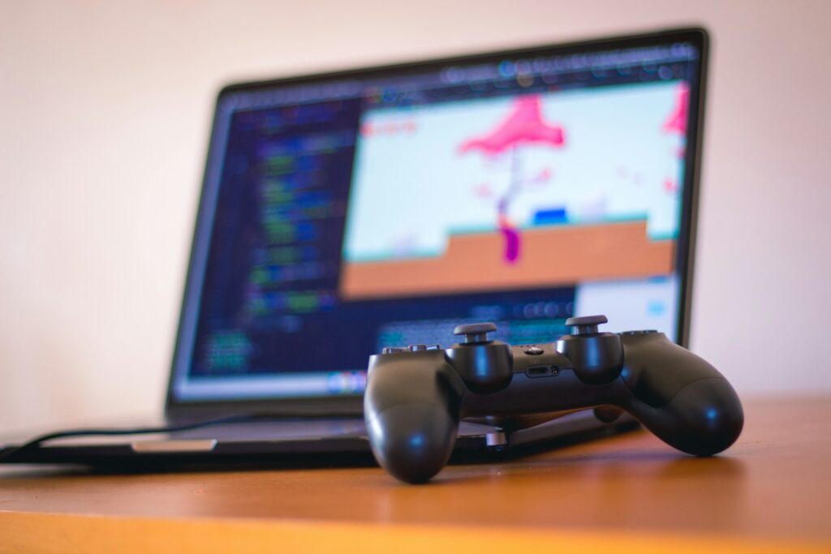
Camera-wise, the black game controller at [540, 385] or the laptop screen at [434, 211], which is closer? The black game controller.
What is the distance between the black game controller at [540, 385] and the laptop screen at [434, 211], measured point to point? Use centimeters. Around 25.7 centimeters.
